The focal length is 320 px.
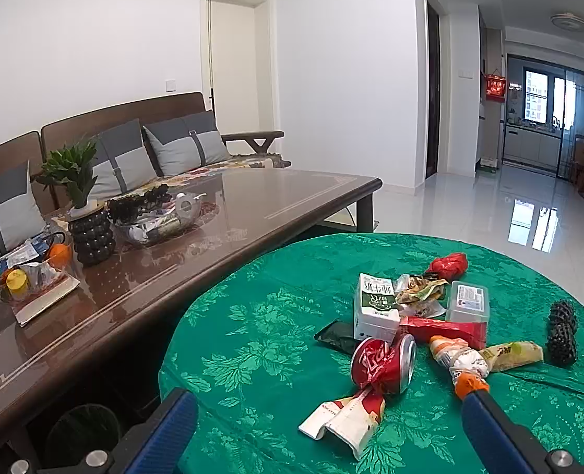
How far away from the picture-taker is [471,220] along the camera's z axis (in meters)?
2.111

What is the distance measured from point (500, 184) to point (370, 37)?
230.6 cm

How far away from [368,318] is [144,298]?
0.370 m

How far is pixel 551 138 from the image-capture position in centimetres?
408.0

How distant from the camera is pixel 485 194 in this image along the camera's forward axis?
282.6 cm

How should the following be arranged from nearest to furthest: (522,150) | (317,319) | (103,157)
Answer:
(317,319) < (103,157) < (522,150)

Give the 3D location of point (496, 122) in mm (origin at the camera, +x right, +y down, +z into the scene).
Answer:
(2873, -1840, 3802)

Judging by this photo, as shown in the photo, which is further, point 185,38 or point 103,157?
point 185,38

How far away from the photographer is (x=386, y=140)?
268.2 centimetres

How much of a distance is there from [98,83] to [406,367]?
2.425 metres

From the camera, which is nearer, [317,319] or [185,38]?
[317,319]

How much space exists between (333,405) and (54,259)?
1.950 feet

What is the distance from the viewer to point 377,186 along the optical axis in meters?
1.114

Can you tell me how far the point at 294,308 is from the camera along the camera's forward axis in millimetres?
477

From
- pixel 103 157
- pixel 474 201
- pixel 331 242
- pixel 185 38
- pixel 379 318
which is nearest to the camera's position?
pixel 379 318

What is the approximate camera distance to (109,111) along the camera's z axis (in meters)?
1.814

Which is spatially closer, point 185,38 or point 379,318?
point 379,318

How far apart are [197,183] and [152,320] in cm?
94.6

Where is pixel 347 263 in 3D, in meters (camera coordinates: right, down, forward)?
(0.105, 0.050, 0.602)

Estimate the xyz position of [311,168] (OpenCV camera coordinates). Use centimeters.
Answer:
(19.2, -71.4, 325.4)

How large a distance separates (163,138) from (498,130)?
4.330 meters

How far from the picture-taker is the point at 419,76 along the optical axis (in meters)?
2.356

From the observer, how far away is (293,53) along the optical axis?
113.17 inches
